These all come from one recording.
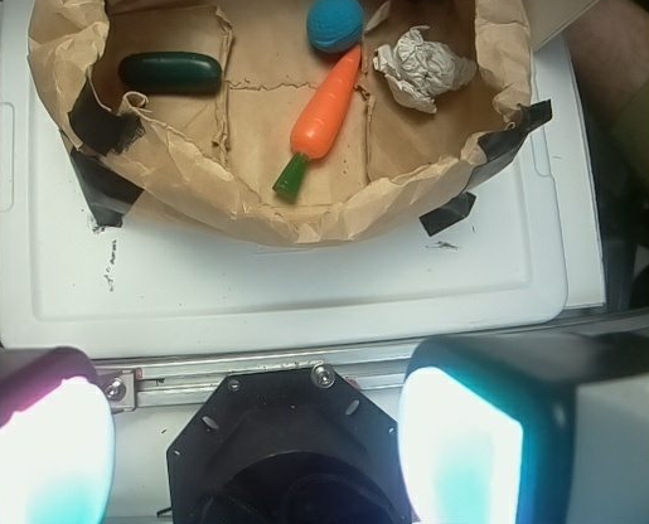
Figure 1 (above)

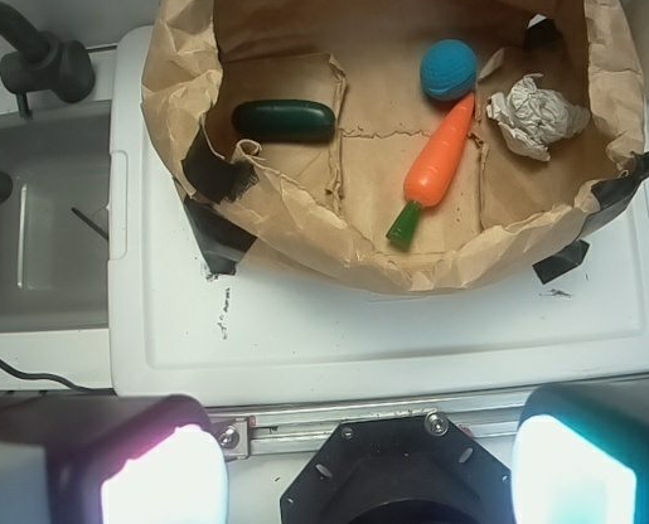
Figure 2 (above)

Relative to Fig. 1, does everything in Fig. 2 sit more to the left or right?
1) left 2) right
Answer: 2
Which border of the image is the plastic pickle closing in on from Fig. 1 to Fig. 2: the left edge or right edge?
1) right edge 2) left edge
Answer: 1
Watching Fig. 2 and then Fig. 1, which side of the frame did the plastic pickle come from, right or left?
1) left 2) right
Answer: 2
